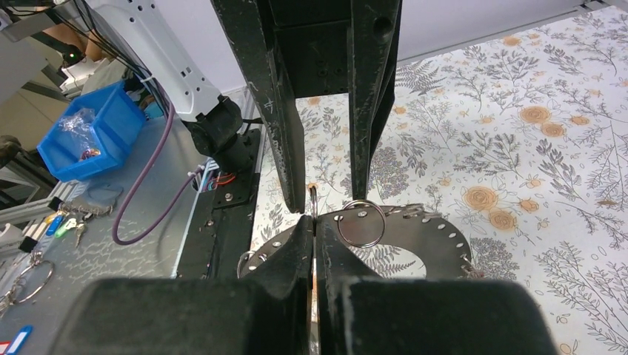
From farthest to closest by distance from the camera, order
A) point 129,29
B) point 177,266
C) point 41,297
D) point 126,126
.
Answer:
point 126,126 > point 41,297 > point 177,266 > point 129,29

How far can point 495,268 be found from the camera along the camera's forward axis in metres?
0.362

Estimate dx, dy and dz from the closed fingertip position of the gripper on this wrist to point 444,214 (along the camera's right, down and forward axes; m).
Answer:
(0.171, 0.026, 0.276)

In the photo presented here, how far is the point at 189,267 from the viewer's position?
0.495 m

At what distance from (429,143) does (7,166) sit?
212.7cm

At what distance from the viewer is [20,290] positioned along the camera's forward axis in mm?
585

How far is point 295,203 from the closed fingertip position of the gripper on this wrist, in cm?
1.3

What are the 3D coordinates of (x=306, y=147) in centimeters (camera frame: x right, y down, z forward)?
(-2.0, -6.3, 60.4)

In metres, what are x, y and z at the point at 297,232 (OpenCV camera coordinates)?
(-0.007, 0.018, 0.115)

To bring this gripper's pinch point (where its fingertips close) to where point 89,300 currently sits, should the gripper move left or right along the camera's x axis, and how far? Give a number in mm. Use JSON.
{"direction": "left", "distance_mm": 23}

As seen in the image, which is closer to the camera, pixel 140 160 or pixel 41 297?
pixel 41 297

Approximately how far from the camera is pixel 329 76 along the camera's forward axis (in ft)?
0.578

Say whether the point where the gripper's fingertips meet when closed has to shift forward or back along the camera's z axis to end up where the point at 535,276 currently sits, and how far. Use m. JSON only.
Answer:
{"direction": "forward", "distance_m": 0.194}

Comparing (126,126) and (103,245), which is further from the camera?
(126,126)

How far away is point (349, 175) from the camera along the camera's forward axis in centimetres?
52.2

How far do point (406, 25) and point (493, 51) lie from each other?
0.205 m

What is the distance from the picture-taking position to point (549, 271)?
34.3 cm

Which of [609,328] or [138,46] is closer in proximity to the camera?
[609,328]

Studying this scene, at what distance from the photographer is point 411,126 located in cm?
55.4

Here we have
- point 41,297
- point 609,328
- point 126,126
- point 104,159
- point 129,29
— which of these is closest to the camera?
point 609,328

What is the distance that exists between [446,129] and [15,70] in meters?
2.016

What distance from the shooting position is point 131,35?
40.7 centimetres

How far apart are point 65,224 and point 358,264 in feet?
2.645

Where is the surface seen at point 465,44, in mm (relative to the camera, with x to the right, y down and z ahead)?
(313, -288, 669)

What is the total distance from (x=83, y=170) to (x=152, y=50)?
47.6 cm

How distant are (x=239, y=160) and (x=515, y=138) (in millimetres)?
453

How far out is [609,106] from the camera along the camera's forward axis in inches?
17.91
